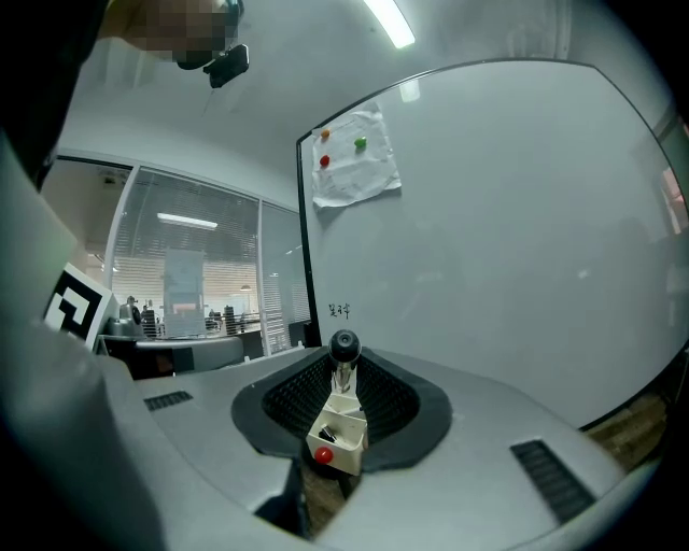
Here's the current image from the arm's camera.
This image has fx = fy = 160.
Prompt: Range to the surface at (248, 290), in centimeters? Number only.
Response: 137

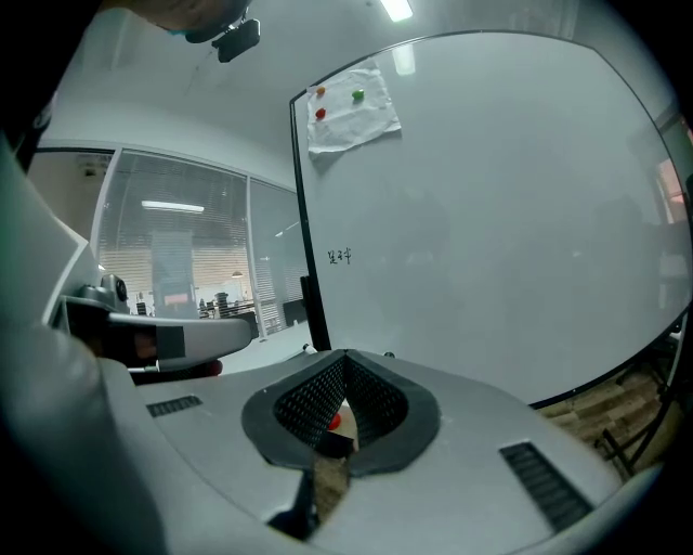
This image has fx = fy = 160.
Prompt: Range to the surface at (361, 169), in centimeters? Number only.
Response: 27

